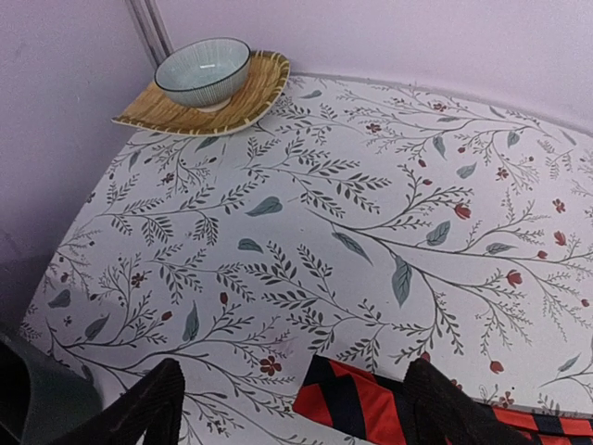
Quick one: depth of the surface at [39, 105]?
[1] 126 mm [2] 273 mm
[2] 273 mm
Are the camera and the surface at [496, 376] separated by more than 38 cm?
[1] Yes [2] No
[2] No
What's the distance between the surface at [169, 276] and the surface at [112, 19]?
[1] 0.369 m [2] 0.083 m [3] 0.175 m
[1] 0.369 m
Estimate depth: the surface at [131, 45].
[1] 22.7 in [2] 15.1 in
[2] 15.1 in
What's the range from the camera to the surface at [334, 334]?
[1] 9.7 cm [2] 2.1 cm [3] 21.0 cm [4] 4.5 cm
[3] 21.0 cm
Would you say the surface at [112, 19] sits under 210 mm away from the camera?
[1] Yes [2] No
[2] No
